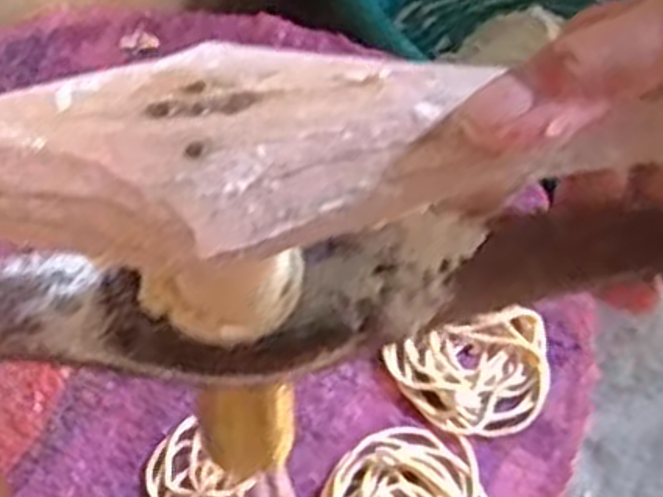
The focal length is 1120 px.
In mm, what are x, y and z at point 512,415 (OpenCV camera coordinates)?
(76, 71, 473)

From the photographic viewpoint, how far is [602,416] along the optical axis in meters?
0.60

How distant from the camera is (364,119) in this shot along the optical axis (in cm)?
27.6

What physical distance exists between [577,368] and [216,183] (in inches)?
10.31

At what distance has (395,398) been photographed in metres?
0.48

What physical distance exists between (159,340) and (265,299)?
0.112 feet

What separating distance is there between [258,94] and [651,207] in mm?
141

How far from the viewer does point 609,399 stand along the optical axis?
0.61 meters

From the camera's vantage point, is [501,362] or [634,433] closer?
[501,362]

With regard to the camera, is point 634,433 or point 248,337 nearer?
point 248,337

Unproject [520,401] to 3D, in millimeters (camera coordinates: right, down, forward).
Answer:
(80, 65, 477)

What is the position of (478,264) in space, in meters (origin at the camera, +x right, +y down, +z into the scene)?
(0.044, 0.005, 0.345)

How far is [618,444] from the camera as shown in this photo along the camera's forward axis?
59.2 centimetres

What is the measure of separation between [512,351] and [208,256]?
0.25 metres

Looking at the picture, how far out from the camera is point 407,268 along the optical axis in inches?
13.48

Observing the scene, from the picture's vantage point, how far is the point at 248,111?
0.28 m

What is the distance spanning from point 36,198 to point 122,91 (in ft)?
0.12

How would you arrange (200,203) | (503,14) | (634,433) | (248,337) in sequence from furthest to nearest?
(503,14) → (634,433) → (248,337) → (200,203)

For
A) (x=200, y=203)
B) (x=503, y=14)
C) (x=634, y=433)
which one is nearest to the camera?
(x=200, y=203)

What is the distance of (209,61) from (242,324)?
7.8cm

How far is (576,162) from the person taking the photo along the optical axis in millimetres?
283

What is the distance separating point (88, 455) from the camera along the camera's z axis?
45.9 cm

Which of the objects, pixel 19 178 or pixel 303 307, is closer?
pixel 19 178
